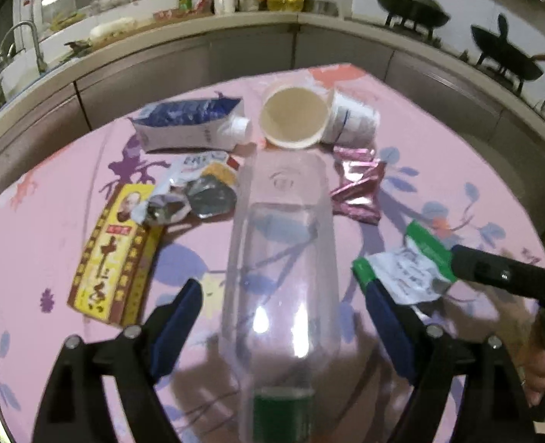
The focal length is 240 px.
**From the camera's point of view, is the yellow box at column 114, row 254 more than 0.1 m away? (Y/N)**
Y.

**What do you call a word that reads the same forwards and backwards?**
A palindrome

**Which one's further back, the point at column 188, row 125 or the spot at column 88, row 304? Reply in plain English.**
From the camera's viewpoint, the farther of the point at column 188, row 125 and the spot at column 88, row 304 is the point at column 188, row 125.

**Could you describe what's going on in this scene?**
A black gripper is reaching over a table with a pink covering, where a clear bottle stands among small packages, crinkly wrappers and pale cylindrical containers. Behind the table is a curved counter with a tap on one side and dark pans on the other.

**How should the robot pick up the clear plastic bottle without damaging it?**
Grip it gently around the middle so the thin plastic doesn't get crushed.

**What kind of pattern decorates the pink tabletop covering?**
Floral

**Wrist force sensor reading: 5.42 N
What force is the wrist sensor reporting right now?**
The wrist sensor is reporting 5.42 N.

